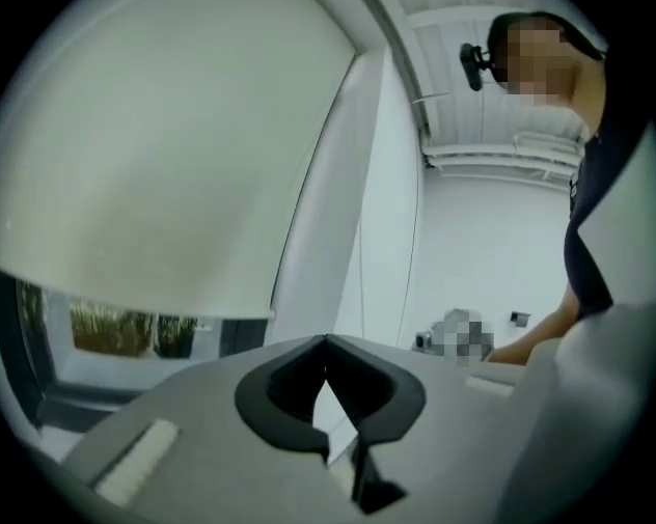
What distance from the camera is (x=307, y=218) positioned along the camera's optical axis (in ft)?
1.41

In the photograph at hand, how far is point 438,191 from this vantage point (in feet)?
5.14

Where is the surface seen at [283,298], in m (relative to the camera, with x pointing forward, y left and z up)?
(0.422, 0.123, -0.102)

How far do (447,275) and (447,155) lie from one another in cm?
130.6

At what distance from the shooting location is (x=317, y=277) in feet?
1.20

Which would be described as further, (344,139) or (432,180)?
(432,180)

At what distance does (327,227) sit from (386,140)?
0.38 m

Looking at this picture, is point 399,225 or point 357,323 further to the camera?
point 399,225

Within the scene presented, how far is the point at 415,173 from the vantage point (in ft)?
2.97

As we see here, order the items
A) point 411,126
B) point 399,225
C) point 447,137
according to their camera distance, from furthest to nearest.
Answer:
point 447,137 > point 411,126 > point 399,225

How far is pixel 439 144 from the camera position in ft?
4.11

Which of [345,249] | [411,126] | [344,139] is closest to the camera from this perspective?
[345,249]

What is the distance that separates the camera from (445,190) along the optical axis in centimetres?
151.7

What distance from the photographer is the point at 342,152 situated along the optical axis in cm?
40.9

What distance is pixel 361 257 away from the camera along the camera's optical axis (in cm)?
35.6

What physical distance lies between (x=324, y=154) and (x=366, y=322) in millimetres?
553

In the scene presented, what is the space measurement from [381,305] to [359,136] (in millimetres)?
561

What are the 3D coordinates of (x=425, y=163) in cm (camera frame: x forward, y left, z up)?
(156.1, -119.9, 120.8)

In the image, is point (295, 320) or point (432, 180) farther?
point (432, 180)

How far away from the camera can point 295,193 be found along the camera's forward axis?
0.47m

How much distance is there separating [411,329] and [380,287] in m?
1.32

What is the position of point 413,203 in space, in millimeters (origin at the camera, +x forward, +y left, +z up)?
(854, -521, 352)

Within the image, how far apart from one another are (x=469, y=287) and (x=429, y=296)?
42.8 cm
